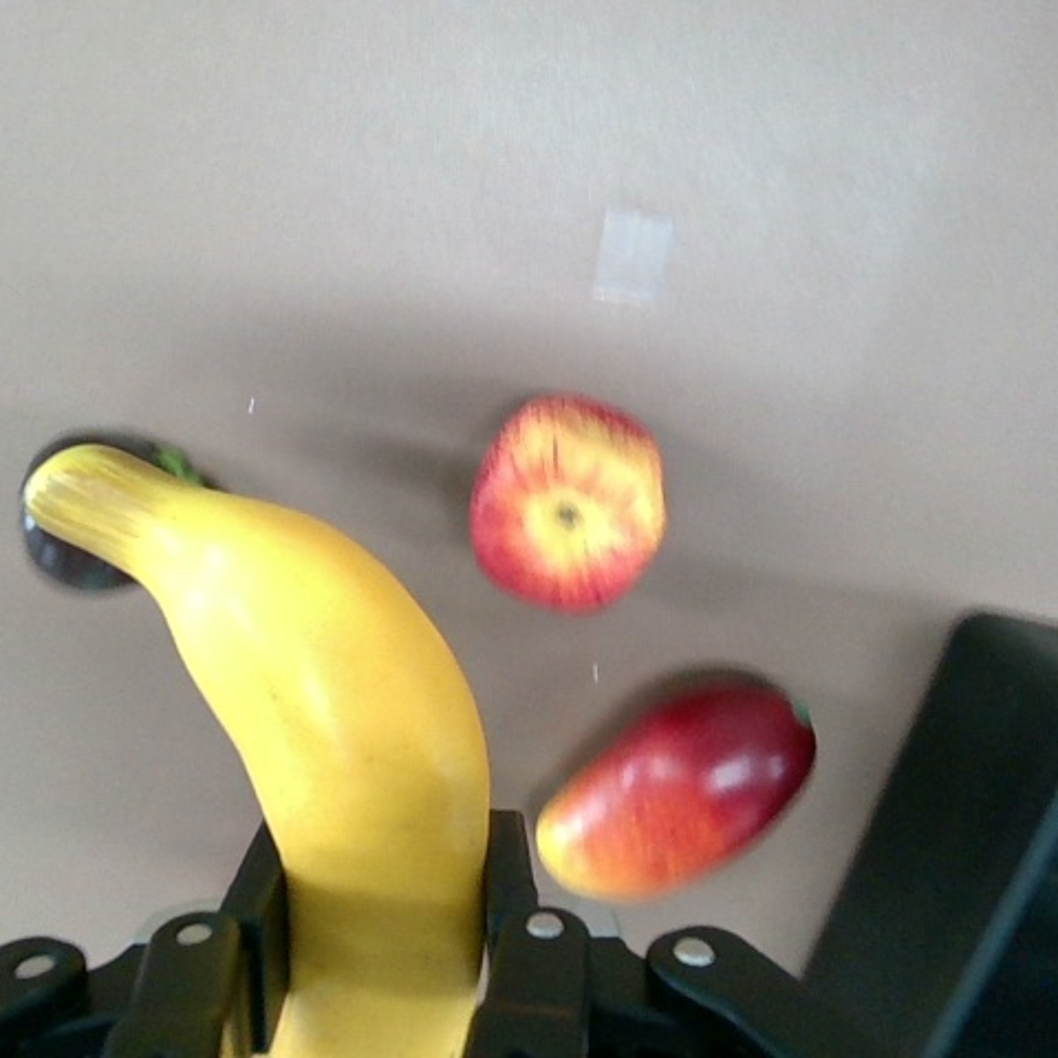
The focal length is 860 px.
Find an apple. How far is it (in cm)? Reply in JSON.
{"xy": [565, 501], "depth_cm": 27.0}
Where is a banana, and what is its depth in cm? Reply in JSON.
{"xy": [336, 688], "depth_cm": 12.7}
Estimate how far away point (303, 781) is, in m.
0.129
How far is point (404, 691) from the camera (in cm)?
13.0
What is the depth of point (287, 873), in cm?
13.7
